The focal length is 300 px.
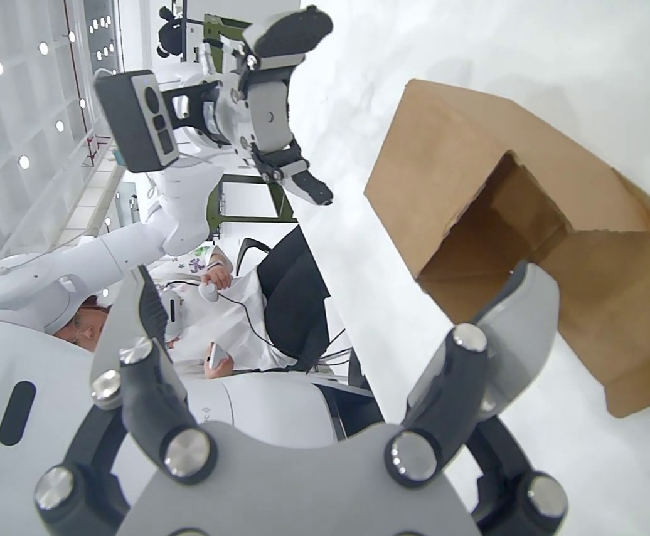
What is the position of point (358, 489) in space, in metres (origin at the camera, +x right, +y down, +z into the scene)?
(0.006, 0.040, 0.056)

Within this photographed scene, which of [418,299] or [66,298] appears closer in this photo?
[418,299]

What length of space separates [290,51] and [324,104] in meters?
0.276

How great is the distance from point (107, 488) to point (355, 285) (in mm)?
367

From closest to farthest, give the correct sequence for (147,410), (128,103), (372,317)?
(147,410) < (128,103) < (372,317)

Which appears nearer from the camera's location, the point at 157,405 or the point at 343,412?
the point at 157,405

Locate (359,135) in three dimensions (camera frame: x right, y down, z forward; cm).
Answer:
(4.3, -16.9, 36.5)

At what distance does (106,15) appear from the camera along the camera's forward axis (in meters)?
4.627

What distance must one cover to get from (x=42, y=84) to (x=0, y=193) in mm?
2090

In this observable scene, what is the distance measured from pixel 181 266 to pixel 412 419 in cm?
109.8

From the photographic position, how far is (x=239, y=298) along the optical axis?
1014mm

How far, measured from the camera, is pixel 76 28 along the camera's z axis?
4.602m

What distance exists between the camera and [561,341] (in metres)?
0.173

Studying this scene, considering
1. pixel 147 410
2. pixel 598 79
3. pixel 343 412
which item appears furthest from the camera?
pixel 343 412

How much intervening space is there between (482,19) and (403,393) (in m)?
0.342

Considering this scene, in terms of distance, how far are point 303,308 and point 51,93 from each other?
6802 mm

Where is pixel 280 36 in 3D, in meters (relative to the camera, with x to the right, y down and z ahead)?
(-0.029, -0.149, 0.175)

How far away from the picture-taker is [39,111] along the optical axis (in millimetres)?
4371

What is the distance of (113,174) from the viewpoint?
5438mm

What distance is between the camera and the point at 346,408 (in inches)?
24.60

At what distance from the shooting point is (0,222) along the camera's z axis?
3.906 metres

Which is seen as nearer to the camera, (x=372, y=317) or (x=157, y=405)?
(x=157, y=405)

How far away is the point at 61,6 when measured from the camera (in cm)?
438.2
